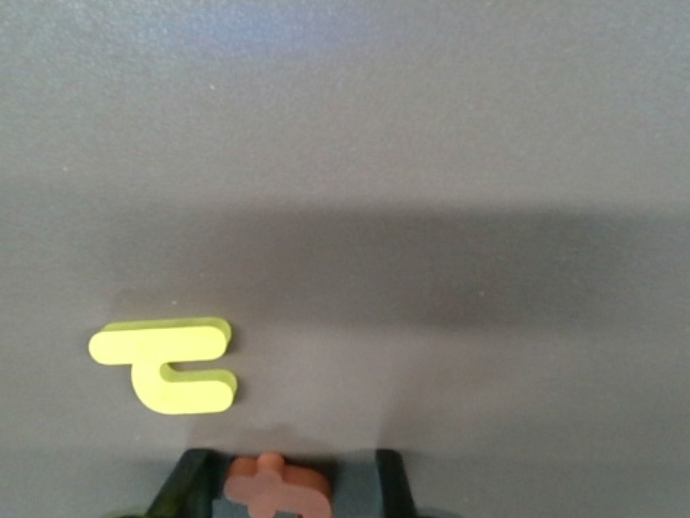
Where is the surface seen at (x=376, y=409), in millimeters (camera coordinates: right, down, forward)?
(8, 40, 149)

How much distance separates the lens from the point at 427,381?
0.147 metres

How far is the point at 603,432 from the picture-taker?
0.152 m

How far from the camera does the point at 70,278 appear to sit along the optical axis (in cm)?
13.8

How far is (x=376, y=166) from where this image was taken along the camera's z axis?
0.134 m

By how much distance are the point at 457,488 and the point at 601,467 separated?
0.132 feet

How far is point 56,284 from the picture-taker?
0.454 feet

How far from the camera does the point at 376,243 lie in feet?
0.454

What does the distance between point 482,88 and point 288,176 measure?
0.049 metres

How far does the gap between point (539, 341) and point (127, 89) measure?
118 mm

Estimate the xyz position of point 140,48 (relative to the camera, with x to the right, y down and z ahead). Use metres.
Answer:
(-0.046, -0.047, 0.127)

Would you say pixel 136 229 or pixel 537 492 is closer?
pixel 136 229

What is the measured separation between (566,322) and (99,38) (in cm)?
13.1

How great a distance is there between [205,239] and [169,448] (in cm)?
5.9

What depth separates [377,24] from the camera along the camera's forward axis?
127 mm

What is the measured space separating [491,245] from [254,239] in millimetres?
58

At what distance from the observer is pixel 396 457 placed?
14.9 centimetres

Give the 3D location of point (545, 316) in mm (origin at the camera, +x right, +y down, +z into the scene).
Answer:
(51, 15, 144)

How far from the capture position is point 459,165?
0.135 meters

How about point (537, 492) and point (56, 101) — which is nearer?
point (56, 101)
